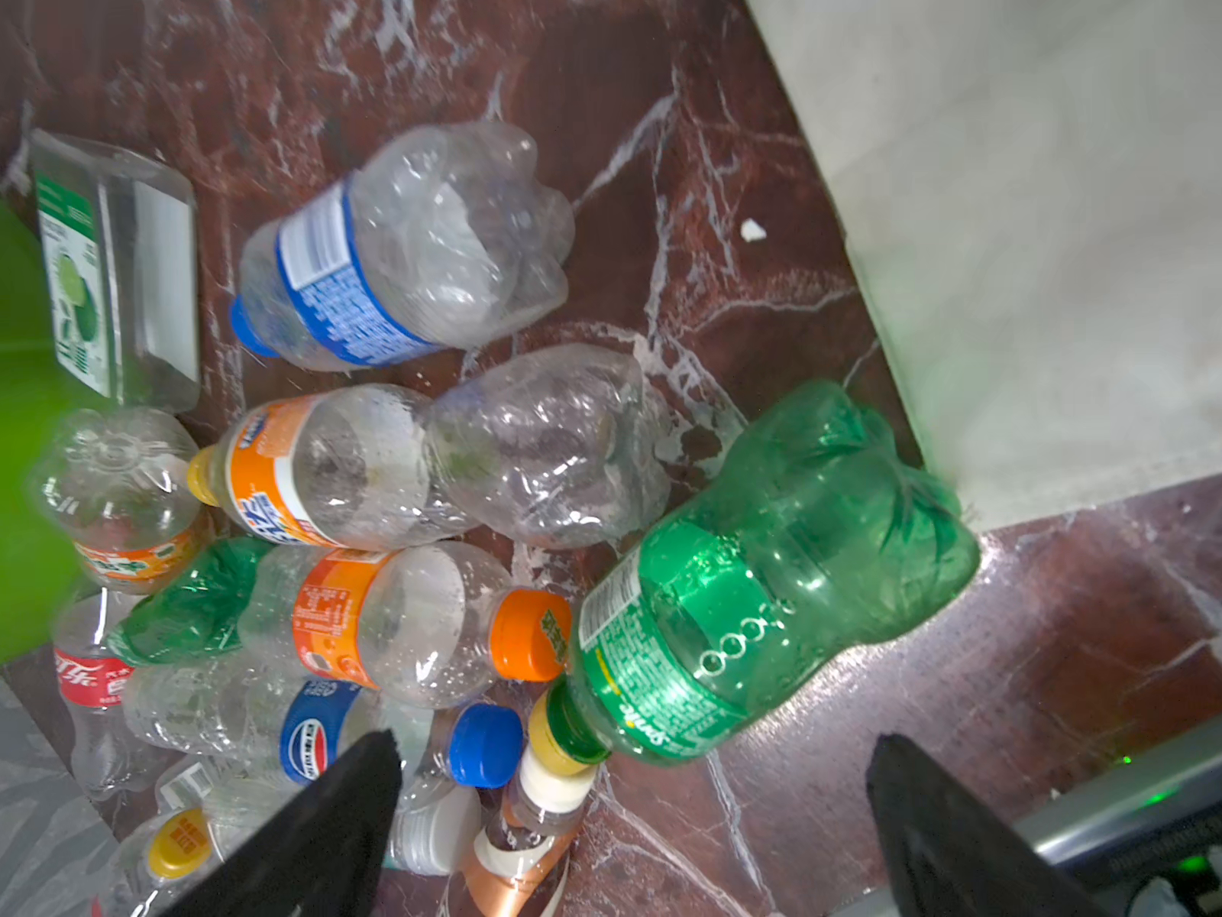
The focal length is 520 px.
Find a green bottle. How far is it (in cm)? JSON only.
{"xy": [754, 587], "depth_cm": 12.4}
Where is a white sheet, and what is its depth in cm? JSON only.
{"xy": [1103, 238], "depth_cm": 11.9}
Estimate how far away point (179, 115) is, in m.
0.257
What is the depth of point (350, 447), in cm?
18.2
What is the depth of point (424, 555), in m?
0.203
